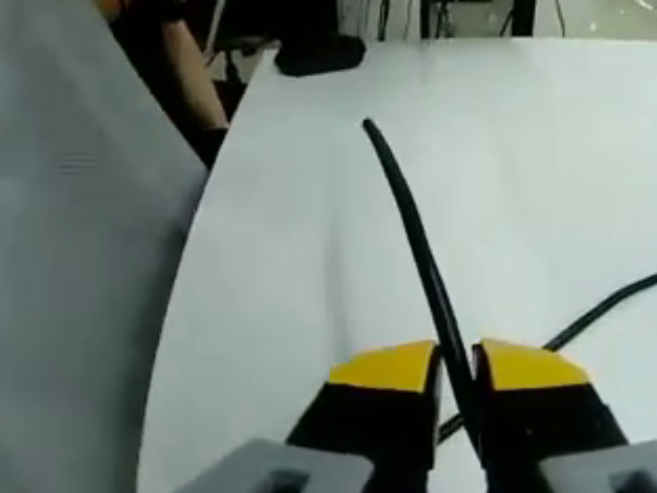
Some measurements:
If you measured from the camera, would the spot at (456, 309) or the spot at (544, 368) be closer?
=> spot at (544, 368)
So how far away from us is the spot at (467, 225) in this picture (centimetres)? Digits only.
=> 27.0
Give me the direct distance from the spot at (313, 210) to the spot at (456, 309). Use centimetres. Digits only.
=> 11.9
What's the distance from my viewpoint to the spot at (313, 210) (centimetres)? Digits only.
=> 29.9
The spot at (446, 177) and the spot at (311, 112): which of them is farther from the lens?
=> spot at (311, 112)
